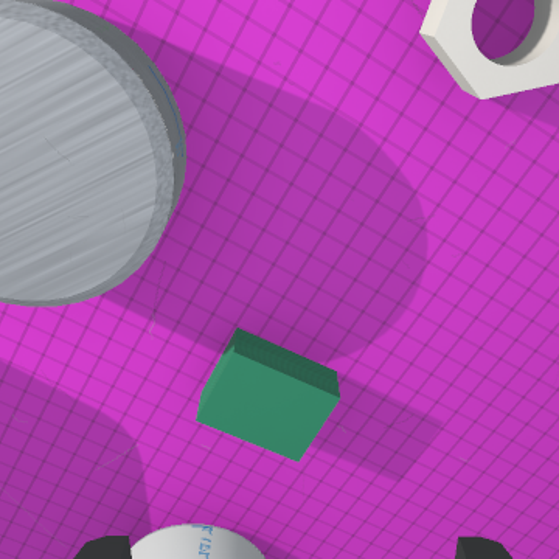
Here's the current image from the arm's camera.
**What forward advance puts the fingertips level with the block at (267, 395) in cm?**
~11.1 centimetres

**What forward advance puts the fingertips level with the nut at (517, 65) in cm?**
~11.1 centimetres

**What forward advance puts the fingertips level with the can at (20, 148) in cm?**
~9.3 centimetres

